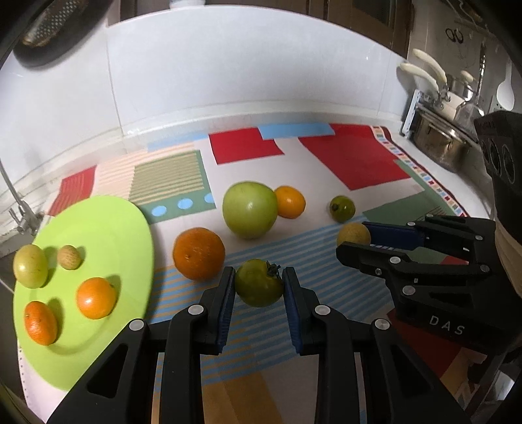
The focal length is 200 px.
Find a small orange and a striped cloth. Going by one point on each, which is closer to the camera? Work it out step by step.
Small orange: pixel (289, 201), depth ≈ 19.1 cm
Striped cloth: pixel (343, 157), depth ≈ 30.6 cm
Depths: 19.1 < 30.6
Closer to the camera: small orange
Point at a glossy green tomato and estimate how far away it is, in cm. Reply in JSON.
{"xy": [258, 287], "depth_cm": 10.5}
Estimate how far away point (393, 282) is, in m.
0.09
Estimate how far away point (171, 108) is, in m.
0.27
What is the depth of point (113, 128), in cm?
24.7
